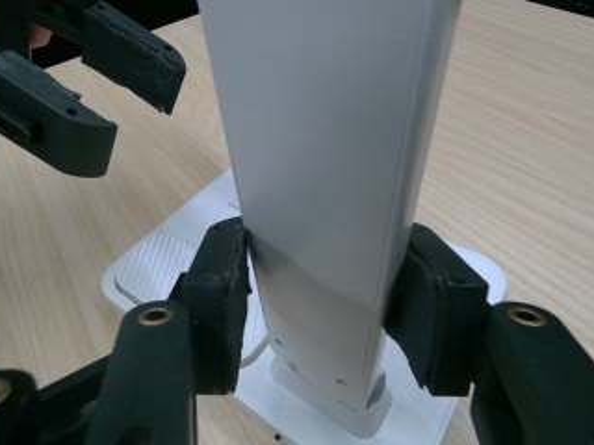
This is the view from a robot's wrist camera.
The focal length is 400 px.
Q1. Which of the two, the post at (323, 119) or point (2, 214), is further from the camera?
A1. point (2, 214)

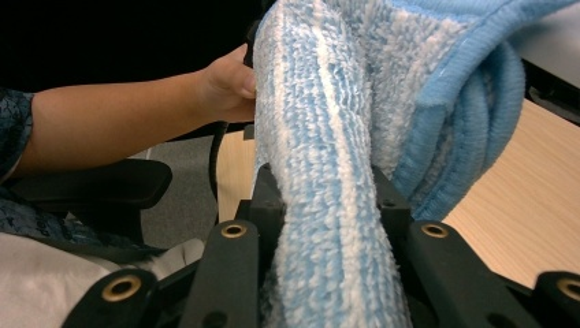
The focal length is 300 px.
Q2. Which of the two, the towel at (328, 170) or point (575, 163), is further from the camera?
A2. point (575, 163)

